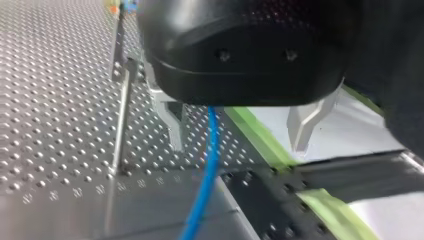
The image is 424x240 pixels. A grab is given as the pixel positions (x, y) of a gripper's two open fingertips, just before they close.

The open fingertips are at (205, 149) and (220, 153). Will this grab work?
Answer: Yes

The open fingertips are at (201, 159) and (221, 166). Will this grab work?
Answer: Yes

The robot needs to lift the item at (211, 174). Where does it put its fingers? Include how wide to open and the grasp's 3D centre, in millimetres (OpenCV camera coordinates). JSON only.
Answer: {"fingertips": [[202, 147], [223, 152]], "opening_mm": 29, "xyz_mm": [-3, 26, 393]}

